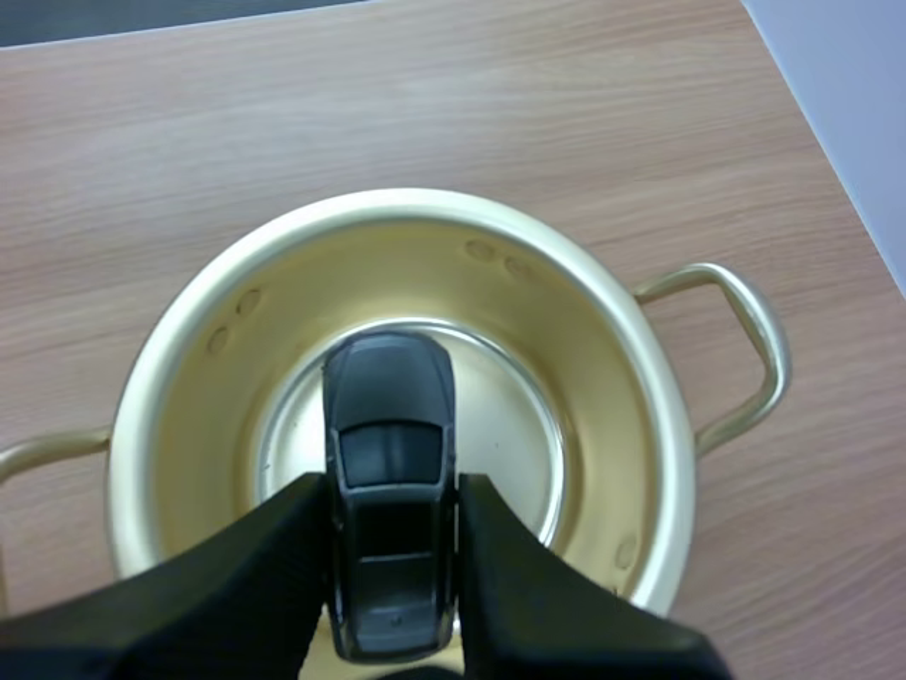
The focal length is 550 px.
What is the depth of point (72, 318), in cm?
22.7
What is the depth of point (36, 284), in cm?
23.0
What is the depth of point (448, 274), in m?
0.204
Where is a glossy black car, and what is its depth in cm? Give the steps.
Position in the image: (390, 441)
Edges: (331, 498), (454, 495)
Apparent span = sqrt((454 - 331)^2 + (498 - 495)^2) = 123 px
Actual span: about 2.3 cm
Distance from the camera = focal length * actual span / apparent span = 550 * 2.3 / 123 = 10.3 cm
